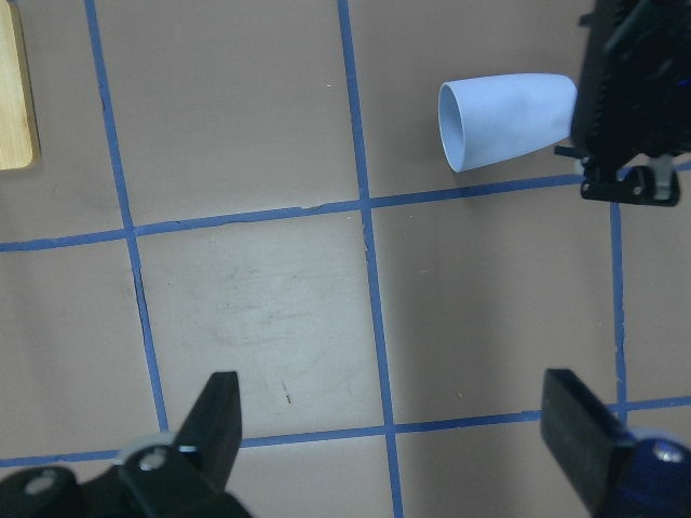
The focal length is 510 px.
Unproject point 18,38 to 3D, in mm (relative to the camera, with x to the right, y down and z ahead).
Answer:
(-317, -207, 474)

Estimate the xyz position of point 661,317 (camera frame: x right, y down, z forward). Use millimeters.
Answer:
(305, 60, 501)

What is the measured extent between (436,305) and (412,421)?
126 millimetres

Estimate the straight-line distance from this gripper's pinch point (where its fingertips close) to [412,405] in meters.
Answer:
0.385

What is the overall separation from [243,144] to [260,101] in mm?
43

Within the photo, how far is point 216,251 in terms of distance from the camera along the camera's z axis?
0.505 meters

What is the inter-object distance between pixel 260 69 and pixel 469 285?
289mm

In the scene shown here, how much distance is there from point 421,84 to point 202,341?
0.335m

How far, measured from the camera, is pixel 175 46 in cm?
47.4

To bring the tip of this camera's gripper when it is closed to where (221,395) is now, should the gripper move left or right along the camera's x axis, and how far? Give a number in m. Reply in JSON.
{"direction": "left", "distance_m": 0.045}

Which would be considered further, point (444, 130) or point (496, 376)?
point (496, 376)

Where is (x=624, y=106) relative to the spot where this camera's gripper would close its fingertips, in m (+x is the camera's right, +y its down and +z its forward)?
(0.119, -0.112, 0.084)

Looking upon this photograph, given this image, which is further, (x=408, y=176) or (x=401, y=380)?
(x=401, y=380)

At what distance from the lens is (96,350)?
526mm

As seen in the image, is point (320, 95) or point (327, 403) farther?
point (327, 403)

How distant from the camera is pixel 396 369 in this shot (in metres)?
0.518

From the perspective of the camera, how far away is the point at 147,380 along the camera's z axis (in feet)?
1.736

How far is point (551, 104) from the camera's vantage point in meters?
0.419

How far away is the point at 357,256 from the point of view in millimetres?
501

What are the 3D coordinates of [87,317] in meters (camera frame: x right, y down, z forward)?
(-0.275, 0.062, 0.520)

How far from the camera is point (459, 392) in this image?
52.0 centimetres

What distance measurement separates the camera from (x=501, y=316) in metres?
0.506

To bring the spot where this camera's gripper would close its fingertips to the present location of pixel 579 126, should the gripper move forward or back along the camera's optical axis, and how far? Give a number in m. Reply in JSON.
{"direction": "forward", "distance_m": 0.104}

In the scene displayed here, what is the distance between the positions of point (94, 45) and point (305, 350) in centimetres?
35.7
